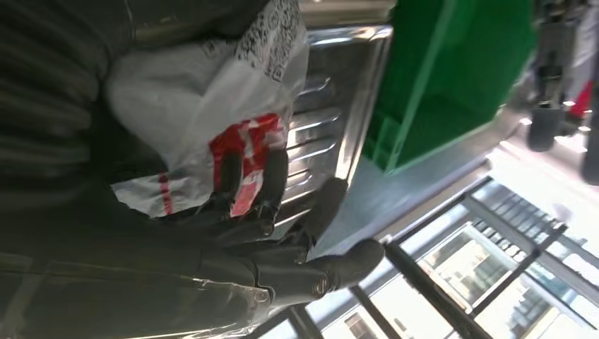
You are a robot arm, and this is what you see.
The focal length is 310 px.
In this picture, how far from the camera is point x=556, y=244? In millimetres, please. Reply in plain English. About 2773 millimetres from the camera.
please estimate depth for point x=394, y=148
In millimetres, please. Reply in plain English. Looks like 408 millimetres.
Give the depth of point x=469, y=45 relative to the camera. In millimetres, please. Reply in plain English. I'd say 506 millimetres.
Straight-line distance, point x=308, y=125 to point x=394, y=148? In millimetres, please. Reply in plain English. About 148 millimetres, straight-line.
